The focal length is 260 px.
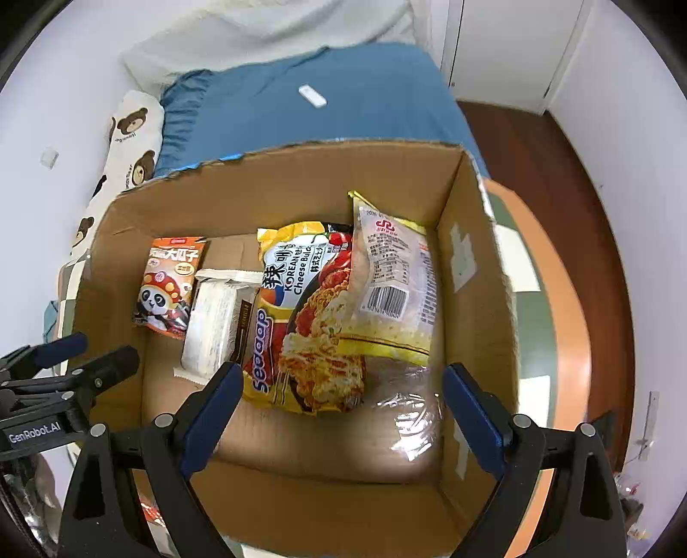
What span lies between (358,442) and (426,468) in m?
0.07

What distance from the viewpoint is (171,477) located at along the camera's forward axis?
0.04 meters

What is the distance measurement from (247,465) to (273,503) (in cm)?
7.4

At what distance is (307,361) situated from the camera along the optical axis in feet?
0.63

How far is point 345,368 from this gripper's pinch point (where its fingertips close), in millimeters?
63

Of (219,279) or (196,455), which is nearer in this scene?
(196,455)

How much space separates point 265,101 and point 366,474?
46.60 inches

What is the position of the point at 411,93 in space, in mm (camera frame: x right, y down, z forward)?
(253, -747, 779)

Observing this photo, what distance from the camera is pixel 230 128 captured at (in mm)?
826

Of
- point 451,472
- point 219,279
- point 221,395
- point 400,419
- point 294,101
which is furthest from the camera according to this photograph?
point 294,101

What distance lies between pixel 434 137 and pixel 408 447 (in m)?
0.85

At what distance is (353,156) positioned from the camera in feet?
0.60

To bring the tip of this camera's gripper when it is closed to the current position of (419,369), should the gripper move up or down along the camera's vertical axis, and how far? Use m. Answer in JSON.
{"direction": "down", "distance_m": 0.033}

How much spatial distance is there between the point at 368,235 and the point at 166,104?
150.8 centimetres

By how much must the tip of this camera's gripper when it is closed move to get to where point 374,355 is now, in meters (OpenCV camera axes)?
(0.020, 0.009, 0.056)

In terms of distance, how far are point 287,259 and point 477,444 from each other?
0.647 feet

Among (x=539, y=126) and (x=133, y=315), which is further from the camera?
(x=539, y=126)

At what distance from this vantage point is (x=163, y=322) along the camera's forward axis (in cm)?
23.1

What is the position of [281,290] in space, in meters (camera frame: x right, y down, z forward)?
(-0.050, 0.000, 0.212)

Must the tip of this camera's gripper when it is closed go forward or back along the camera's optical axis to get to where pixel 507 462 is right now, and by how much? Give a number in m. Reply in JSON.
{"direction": "back", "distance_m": 0.075}

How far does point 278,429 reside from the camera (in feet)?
0.70

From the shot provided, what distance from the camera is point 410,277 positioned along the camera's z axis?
0.20m

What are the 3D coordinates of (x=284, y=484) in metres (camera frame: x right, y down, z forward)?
(-0.051, 0.165, 0.179)

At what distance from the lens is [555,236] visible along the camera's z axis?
106.8 centimetres

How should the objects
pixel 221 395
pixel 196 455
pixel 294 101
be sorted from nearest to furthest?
pixel 196 455
pixel 221 395
pixel 294 101

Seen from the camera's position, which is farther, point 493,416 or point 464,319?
point 464,319

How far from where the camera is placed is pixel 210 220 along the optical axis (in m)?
0.25
